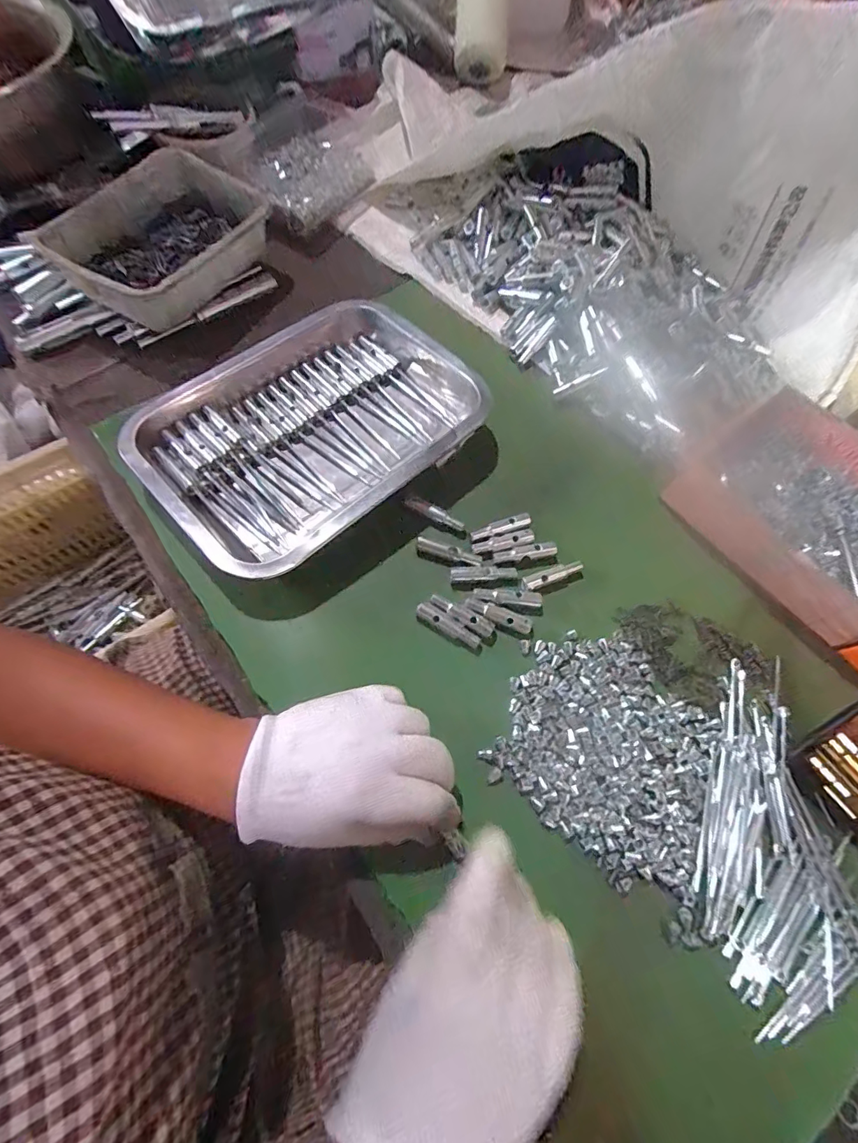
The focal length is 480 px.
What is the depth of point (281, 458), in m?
0.370
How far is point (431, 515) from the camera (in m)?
0.378
